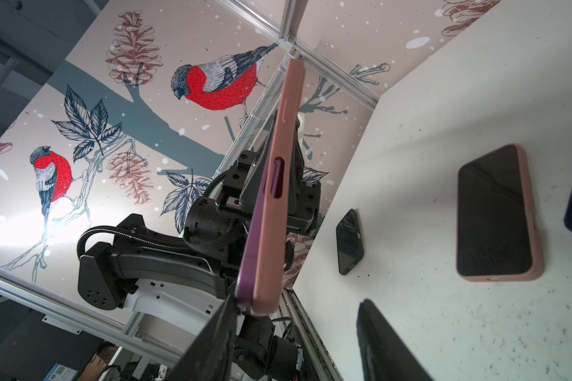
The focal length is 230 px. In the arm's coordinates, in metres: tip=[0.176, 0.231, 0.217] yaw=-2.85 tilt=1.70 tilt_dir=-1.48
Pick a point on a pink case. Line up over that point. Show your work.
Pink case: at (268, 287)
Spot straight below the gripper: (295, 310)
Offset right in the image ≈ 0.004 m
Offset up in the image ≈ -0.002 m
Image right, in the arm's axes = (cos(yaw), sin(yaw)) = (cos(-2.85), sin(-2.85)) = (-0.958, -0.287)
Image up, in the arm's axes = (-sin(yaw), cos(yaw)) = (0.287, -0.958)
Move = offset right × image right + offset up × image up = 0.004 × (-0.958, -0.287) + (-0.002) × (0.287, -0.958) = (-0.004, 0.001) m
Target = tip + move = (0.176, 0.231) + (-0.004, 0.001) = (0.172, 0.232) m
Distance to move = √((-0.004)² + 0.001²) = 0.004 m
Lined up before moving (within 0.02 m)? 0.004 < 0.02, so yes
